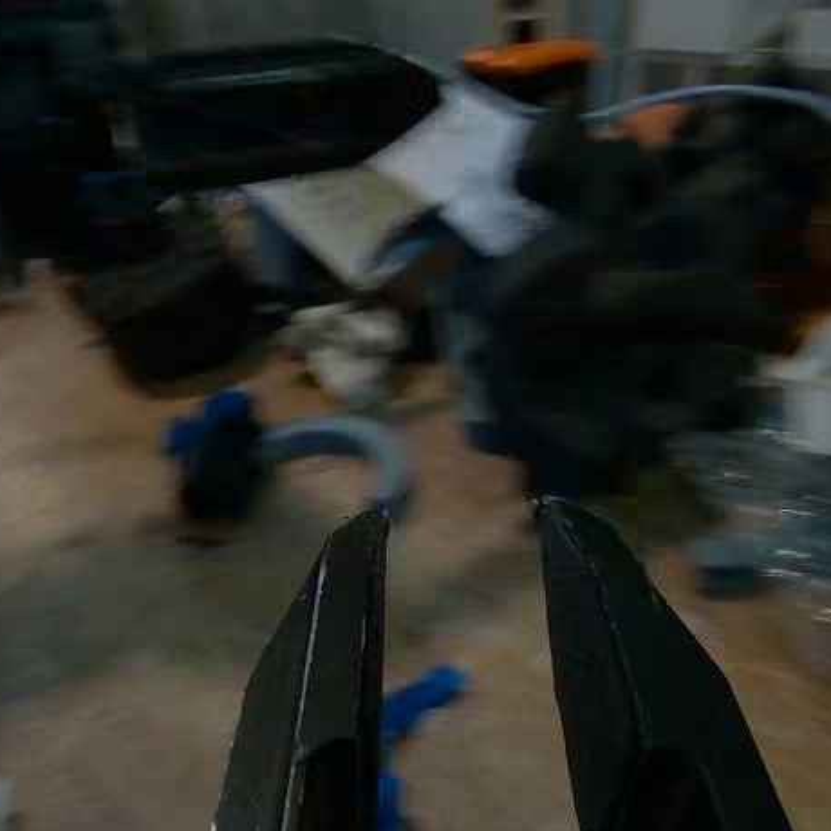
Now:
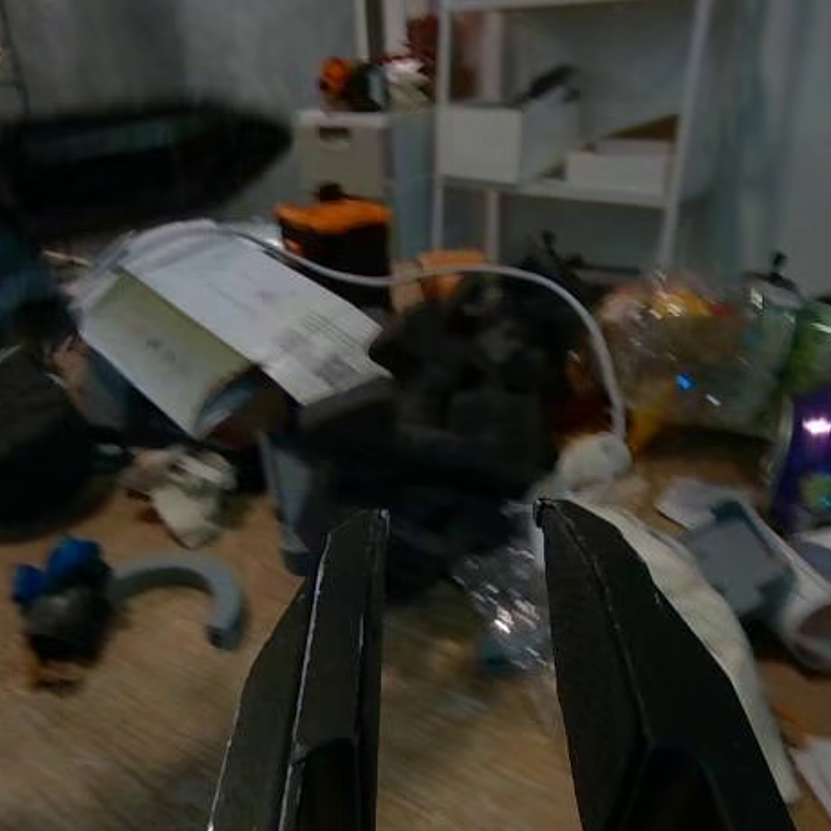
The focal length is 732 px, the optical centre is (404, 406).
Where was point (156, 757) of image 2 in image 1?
hidden
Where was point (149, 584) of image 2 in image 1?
[305, 449]
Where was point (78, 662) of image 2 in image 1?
[229, 521]
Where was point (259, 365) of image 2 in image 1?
[438, 211]
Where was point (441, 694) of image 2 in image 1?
hidden
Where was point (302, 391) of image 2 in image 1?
[489, 241]
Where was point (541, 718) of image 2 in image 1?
[794, 649]
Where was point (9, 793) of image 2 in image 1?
[152, 652]
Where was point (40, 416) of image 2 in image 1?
[200, 264]
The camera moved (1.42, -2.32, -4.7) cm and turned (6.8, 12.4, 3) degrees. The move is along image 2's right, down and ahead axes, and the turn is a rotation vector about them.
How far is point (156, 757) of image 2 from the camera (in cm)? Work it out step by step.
Match in image 1: hidden, so can't triangulate
Depth ≈ 22.2 cm
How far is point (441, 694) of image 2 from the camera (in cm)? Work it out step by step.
Match in image 1: hidden, so can't triangulate
Depth ≈ 23.7 cm
